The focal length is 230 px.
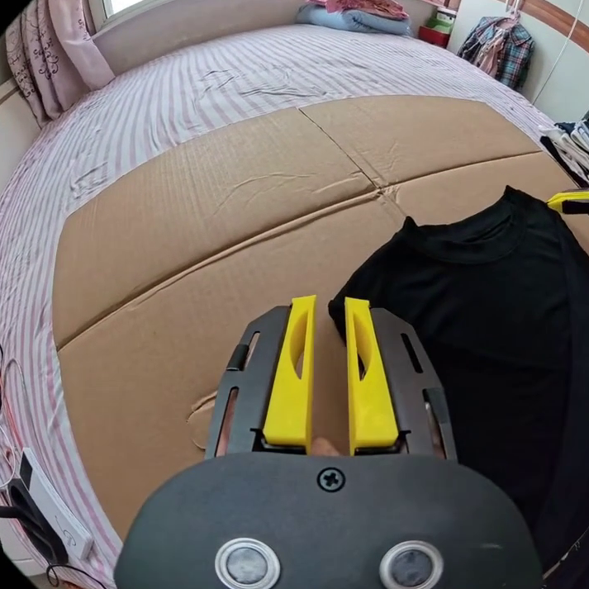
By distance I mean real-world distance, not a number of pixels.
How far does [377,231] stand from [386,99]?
16.02 inches

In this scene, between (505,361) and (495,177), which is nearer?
(505,361)

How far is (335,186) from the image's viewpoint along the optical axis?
28.7cm

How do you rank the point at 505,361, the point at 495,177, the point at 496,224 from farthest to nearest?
the point at 495,177
the point at 496,224
the point at 505,361

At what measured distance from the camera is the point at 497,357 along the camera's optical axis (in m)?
0.182

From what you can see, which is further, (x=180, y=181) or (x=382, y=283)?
(x=180, y=181)

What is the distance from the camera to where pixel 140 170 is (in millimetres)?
341

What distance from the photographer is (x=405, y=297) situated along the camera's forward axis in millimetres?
219

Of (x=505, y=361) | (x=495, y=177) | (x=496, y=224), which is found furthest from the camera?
(x=495, y=177)

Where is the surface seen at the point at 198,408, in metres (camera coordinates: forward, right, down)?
(0.207, -0.098, 0.111)

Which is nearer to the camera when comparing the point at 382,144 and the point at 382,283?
the point at 382,283

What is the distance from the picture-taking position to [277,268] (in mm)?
249

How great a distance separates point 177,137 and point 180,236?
1.045 feet

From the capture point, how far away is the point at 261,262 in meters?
0.253

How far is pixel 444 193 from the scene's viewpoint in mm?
279

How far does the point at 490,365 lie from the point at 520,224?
0.252 m

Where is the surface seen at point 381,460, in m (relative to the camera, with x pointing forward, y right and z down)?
(0.047, 0.021, 0.042)

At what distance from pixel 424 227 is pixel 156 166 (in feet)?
1.429

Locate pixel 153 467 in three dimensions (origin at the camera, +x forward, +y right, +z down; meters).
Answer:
(0.186, -0.161, 0.184)

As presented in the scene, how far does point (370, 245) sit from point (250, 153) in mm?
238

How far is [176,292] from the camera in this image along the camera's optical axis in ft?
0.818

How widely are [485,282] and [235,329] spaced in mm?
289

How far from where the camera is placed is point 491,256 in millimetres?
229
